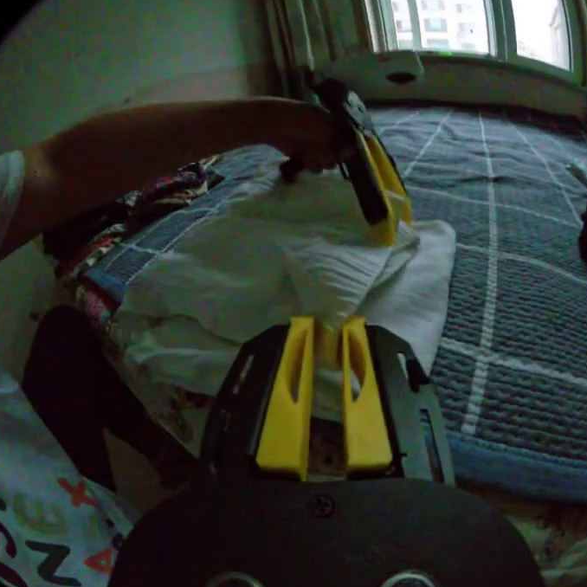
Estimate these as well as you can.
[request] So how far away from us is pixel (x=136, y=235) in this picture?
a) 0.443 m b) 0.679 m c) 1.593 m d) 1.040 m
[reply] b
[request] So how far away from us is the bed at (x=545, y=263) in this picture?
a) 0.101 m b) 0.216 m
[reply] b
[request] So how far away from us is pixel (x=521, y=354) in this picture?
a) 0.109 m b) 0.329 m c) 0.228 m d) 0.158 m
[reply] d
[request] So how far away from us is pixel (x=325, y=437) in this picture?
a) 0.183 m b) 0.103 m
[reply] a
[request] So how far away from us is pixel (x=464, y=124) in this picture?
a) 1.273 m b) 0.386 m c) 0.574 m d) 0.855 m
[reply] d
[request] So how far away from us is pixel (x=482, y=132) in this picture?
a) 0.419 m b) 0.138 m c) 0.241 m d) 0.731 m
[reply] d
